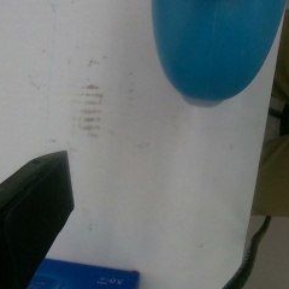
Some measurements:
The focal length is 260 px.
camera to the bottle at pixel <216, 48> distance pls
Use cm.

~10cm

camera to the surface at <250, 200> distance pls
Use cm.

~35cm

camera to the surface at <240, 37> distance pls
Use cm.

~10cm

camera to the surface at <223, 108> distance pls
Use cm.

~34cm

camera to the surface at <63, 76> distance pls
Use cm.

~37cm

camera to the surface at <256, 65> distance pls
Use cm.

~11cm

